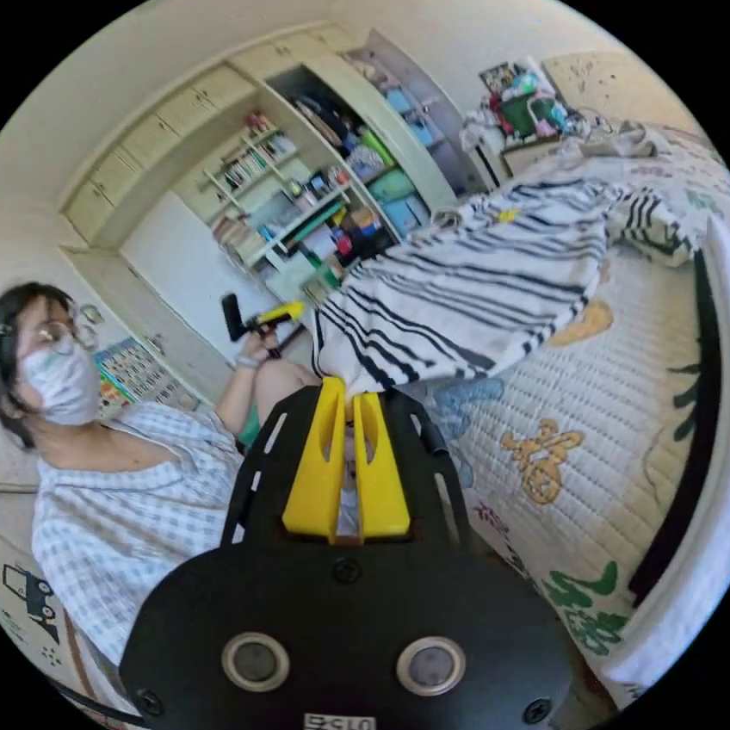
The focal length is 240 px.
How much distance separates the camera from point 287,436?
0.08 meters

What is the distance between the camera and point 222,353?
2.33 meters

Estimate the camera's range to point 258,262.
1.82 meters

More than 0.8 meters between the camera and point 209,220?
Yes

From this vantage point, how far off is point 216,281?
2.06 meters

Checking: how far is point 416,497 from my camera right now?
0.06 meters

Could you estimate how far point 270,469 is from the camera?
0.07 meters

